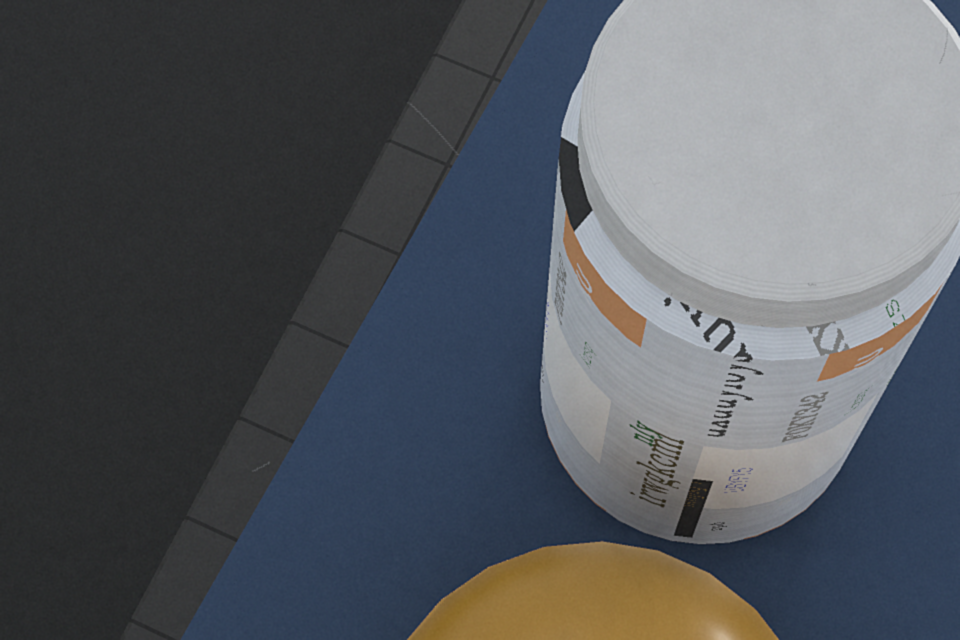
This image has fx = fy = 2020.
Depth reading at the jar seen at x=744, y=250?
29.9 cm
Would you say pixel x=216, y=325 lies more than 400 cm from where the camera is? Answer yes or no.
no
What distance is pixel x=827, y=458 from the camera at?
38.2 cm
camera distance: pixel x=704, y=195 less than pixel x=65, y=111? Answer yes or no.
yes
Quick one: pixel x=372, y=161 or pixel x=605, y=315, which is farther out from the camera?
pixel x=372, y=161
